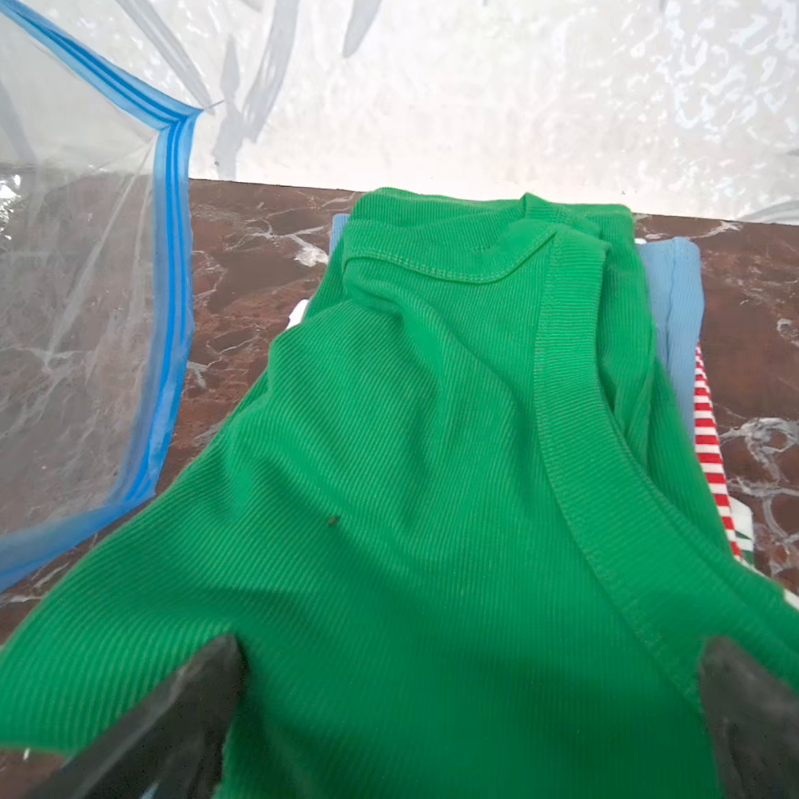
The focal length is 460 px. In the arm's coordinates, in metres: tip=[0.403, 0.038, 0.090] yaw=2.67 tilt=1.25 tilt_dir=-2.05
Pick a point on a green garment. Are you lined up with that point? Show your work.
Green garment: at (440, 520)
Spot straight below the gripper: (460, 743)
Offset right in the image ≈ -0.008 m
Offset up in the image ≈ 0.042 m
Image right, in the arm's axes = (cos(yaw), sin(yaw)) = (cos(2.67), sin(2.67)) = (-0.891, 0.454)
Image up, in the arm's axes = (-sin(yaw), cos(yaw)) = (-0.454, -0.891)
Move = offset right × image right + offset up × image up = -0.008 × (-0.891, 0.454) + 0.042 × (-0.454, -0.891) = (-0.012, -0.041) m
Goal = tip + move = (0.403, 0.038) + (-0.012, -0.041) = (0.391, -0.003) m
Length of the move = √((-0.012)² + (-0.041)²) = 0.043 m
Lined up (within 0.02 m)? 0.043 ≥ 0.02, so no
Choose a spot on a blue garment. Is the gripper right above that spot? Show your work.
Blue garment: at (671, 260)
Spot straight below the gripper: (460, 743)
Offset right in the image ≈ 0.111 m
Offset up in the image ≈ 0.194 m
Image right, in the arm's axes = (cos(yaw), sin(yaw)) = (cos(2.67), sin(2.67)) = (-0.891, 0.454)
Image up, in the arm's axes = (-sin(yaw), cos(yaw)) = (-0.454, -0.891)
Move = offset right × image right + offset up × image up = 0.111 × (-0.891, 0.454) + 0.194 × (-0.454, -0.891) = (-0.187, -0.122) m
Goal = tip + move = (0.403, 0.038) + (-0.187, -0.122) = (0.216, -0.084) m
Length of the move = √((-0.187)² + (-0.122)²) = 0.223 m
Lined up (within 0.02 m)? 0.223 ≥ 0.02, so no
